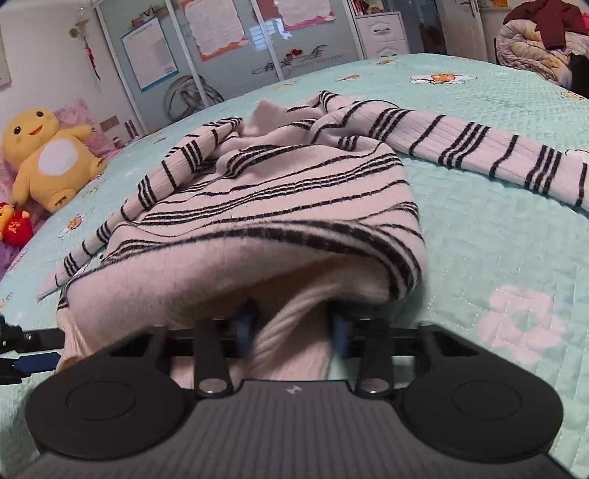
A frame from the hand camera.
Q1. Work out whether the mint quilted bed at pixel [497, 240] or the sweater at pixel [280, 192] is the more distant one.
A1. The sweater, it's more distant.

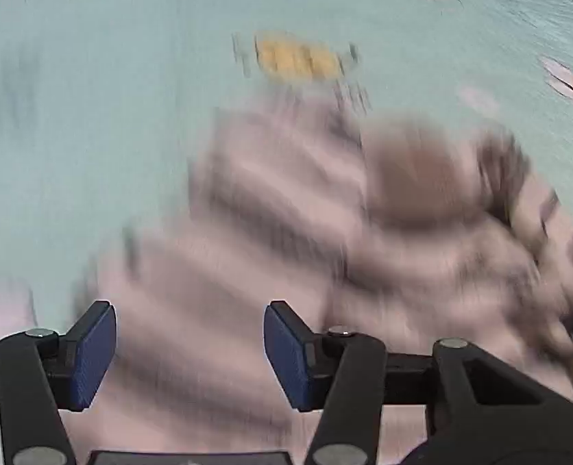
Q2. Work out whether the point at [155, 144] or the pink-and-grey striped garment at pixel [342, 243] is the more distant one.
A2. The point at [155, 144], it's more distant.

